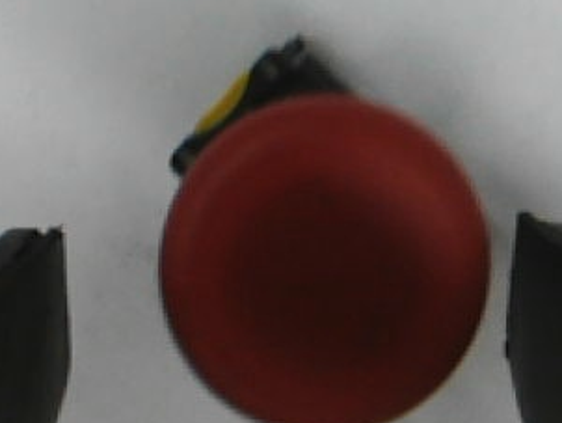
I'd like to know the width of the round red mushroom-head button at <324, 259>.
I'd say 1.5 in.
How far is the round red mushroom-head button at <324, 259> from me, looking through this camera?
Roughly 4.1 in.
